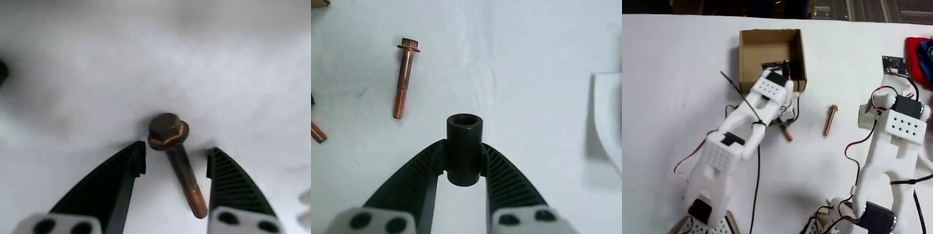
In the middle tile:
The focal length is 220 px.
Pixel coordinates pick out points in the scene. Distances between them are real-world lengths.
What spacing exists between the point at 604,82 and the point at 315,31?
10.91 inches

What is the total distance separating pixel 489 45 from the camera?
0.208m

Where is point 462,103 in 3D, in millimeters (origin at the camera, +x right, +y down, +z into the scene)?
(-9, -13, 216)

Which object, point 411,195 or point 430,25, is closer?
point 411,195

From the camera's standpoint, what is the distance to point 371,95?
21.2 cm

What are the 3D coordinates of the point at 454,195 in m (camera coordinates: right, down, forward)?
(-0.017, 0.081, 0.227)

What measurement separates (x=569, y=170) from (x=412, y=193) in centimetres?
18.7

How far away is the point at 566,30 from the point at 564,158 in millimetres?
125

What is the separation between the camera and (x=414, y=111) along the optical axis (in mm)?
215

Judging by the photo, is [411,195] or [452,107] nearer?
[411,195]

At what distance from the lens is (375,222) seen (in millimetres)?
71

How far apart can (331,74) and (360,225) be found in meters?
0.185

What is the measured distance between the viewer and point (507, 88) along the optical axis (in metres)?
0.214

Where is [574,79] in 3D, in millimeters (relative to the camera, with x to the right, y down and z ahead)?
(100, -37, 214)

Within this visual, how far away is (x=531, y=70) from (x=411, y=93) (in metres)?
0.118

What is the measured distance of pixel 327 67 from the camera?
0.208 m

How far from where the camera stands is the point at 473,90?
0.702ft

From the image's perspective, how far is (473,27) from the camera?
206mm

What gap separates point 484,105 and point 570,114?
0.085 meters

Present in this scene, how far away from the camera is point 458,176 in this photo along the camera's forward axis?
0.126m

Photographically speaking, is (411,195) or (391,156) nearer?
(411,195)
